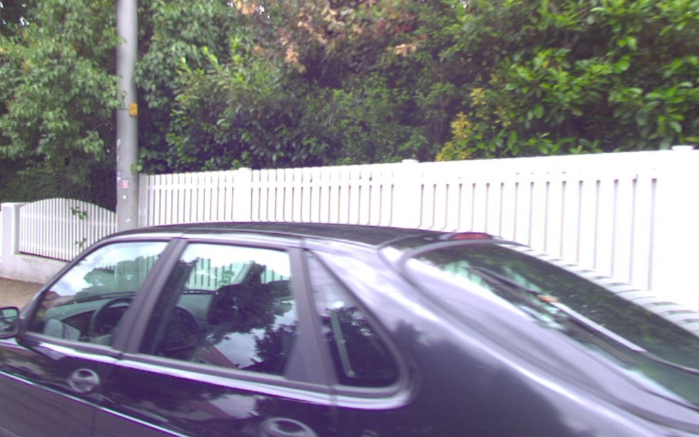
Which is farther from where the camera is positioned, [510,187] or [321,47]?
[321,47]

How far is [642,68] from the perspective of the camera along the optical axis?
16.7 ft

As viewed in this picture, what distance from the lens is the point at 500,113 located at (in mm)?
5768

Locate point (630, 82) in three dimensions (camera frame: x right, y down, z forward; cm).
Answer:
(211, -101, 501)

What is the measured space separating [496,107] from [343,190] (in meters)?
1.65

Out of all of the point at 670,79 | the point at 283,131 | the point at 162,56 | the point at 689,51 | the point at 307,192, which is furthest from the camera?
the point at 162,56

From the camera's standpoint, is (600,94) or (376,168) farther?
(376,168)

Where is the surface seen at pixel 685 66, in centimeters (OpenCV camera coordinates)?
(239, -107, 480)

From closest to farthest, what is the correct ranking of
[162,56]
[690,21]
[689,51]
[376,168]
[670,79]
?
[690,21]
[689,51]
[670,79]
[376,168]
[162,56]

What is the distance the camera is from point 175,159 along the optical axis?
28.4ft

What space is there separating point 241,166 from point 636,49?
4.31 metres

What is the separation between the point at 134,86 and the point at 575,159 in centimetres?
532

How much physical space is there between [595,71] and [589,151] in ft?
2.05

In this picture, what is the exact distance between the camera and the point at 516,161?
5.28 m

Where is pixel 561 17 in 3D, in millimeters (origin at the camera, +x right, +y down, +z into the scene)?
(1652, -1541, 5117)

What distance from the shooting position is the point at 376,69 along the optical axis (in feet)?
19.8

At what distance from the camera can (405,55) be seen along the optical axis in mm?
5803

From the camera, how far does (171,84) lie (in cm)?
763

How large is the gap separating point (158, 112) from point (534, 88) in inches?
192

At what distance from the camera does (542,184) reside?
204 inches

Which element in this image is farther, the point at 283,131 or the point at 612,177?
the point at 283,131

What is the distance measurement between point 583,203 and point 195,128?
15.1ft

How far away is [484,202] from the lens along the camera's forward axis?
5.46 meters
